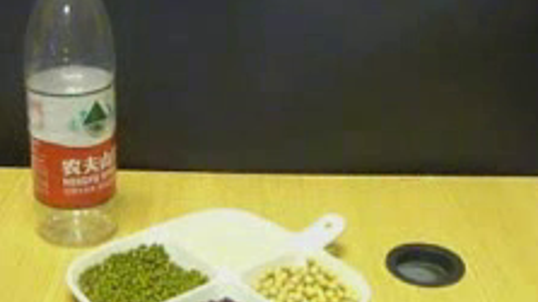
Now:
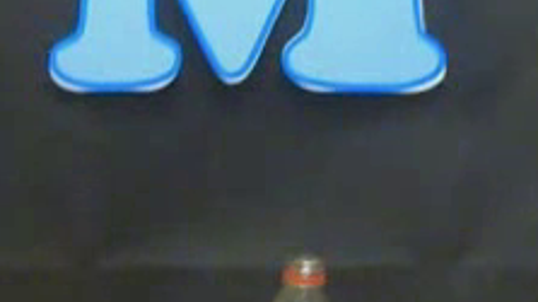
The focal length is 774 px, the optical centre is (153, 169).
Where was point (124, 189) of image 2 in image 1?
out of view
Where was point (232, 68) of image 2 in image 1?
out of view
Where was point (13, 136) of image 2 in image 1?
out of view
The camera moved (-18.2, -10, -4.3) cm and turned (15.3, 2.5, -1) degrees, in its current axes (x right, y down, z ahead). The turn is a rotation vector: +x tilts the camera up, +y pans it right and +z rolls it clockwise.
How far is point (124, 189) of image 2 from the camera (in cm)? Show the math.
Match in image 1: out of view, so can't triangulate
Depth ~ 65.6 cm
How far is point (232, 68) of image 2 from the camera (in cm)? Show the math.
Match in image 1: out of view, so can't triangulate
Depth ~ 63.6 cm
